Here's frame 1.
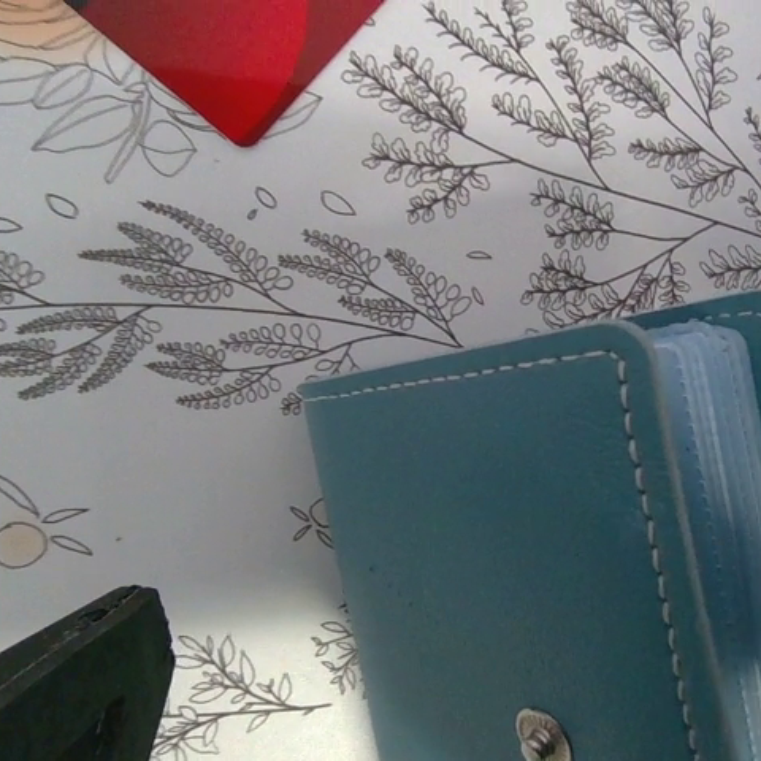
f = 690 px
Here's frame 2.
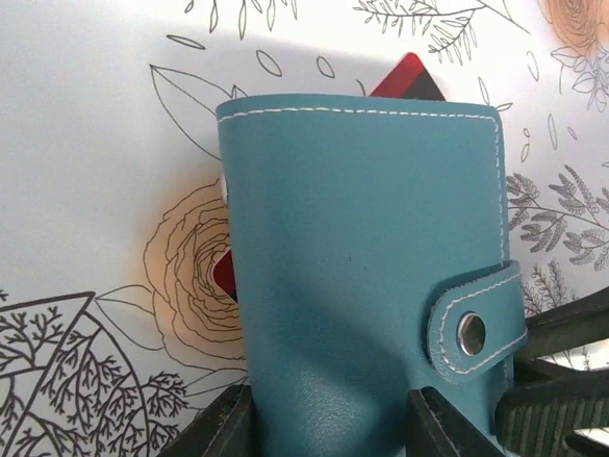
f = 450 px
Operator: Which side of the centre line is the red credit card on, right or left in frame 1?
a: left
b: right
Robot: a
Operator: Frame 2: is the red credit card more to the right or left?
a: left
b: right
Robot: b
